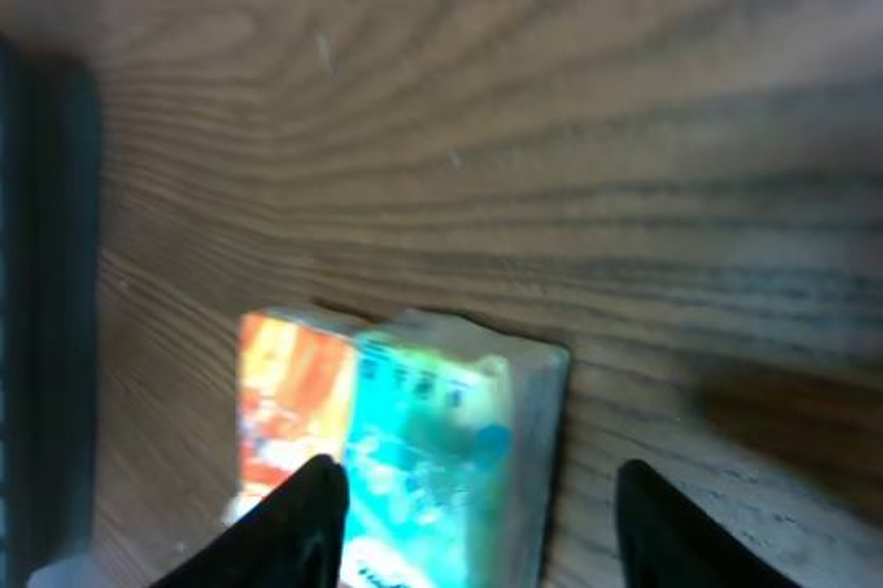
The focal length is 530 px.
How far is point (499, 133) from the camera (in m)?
0.137
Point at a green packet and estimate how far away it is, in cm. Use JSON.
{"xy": [458, 383], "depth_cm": 11.0}
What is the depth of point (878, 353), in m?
0.092
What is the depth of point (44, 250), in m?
0.289
